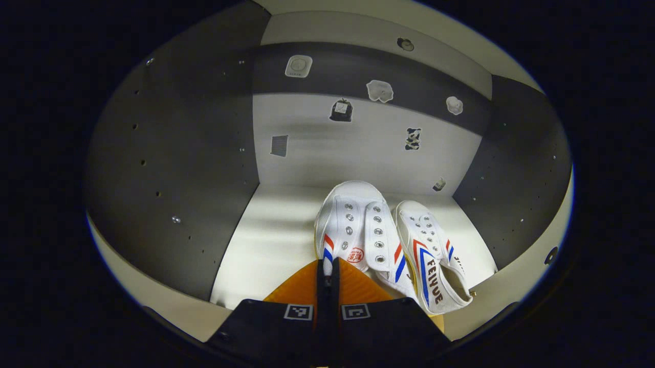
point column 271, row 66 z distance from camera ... 18.8 centimetres
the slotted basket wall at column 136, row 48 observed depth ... not in frame
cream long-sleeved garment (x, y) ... no cream long-sleeved garment in view
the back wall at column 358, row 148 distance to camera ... 29.2 centimetres
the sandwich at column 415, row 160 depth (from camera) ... no sandwich in this image
